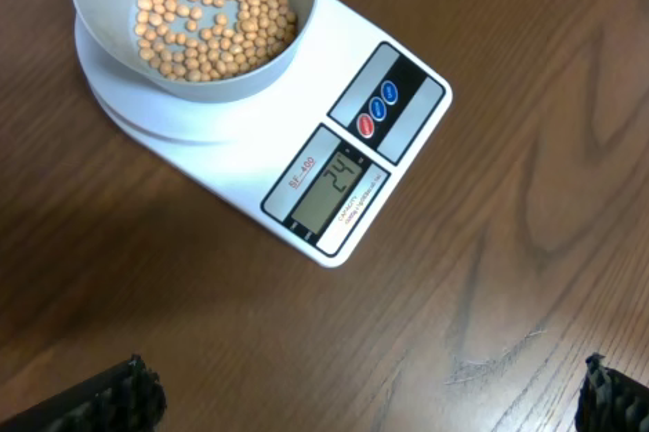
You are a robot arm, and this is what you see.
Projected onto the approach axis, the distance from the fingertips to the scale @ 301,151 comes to 20.1 cm.
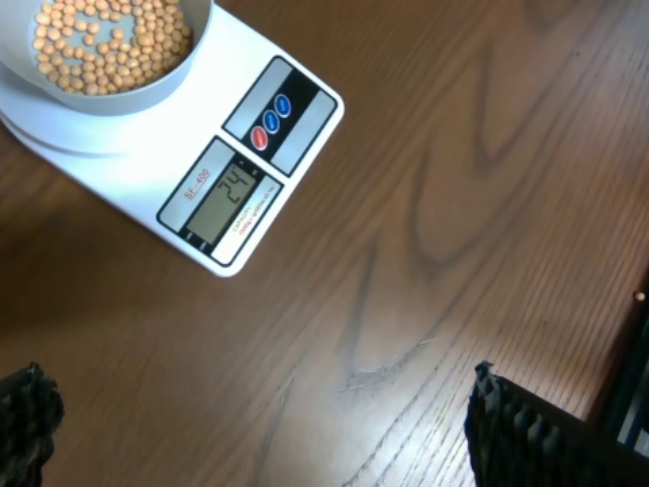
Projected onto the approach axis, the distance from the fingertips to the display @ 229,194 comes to 19.5 cm.
